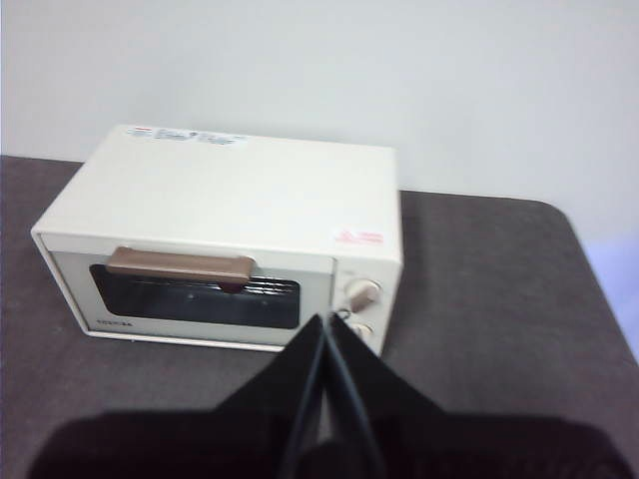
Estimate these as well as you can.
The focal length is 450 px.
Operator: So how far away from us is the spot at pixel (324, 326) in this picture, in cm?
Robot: 12 centimeters
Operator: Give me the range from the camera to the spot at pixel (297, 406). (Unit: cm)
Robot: 8 centimeters
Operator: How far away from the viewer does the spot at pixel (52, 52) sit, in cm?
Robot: 70 centimeters
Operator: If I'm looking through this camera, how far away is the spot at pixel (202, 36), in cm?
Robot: 67 centimeters
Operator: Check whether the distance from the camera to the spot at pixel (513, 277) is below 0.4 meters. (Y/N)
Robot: N
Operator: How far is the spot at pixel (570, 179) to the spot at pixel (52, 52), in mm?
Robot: 894 millimeters
